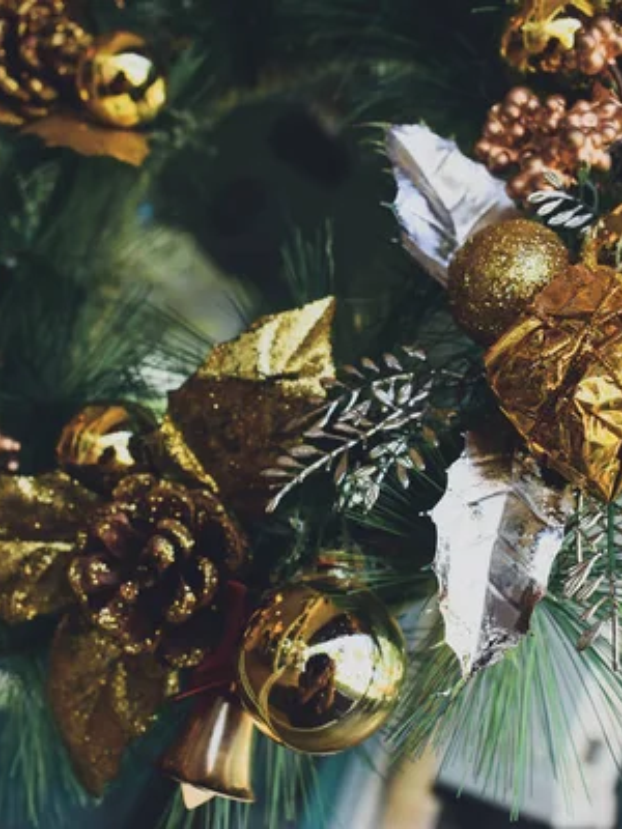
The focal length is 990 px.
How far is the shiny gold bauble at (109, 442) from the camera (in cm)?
41.8
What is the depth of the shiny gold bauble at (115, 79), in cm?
46.8
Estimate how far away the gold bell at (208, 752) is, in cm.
37.5
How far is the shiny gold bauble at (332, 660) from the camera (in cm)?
32.5
